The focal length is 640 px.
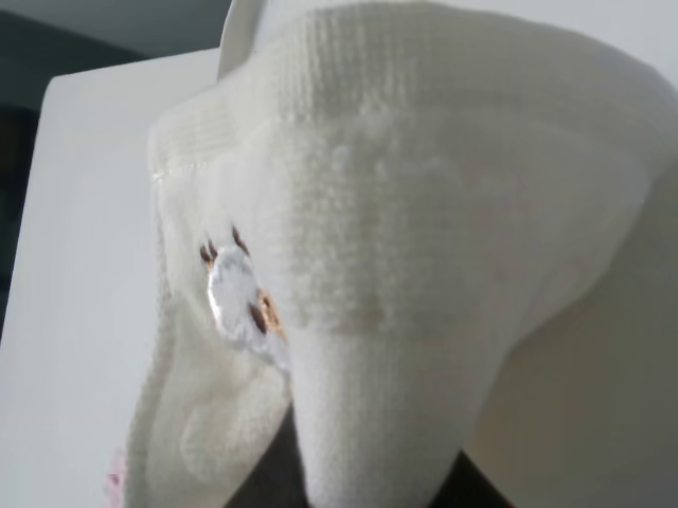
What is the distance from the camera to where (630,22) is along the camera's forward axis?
0.166m

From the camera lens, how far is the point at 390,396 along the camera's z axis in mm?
86

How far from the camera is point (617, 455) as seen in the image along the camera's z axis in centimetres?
15.9

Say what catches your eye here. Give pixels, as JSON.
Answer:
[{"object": "cream towel", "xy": [424, 212]}]

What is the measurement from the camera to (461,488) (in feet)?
0.283

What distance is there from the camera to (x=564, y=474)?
168 mm
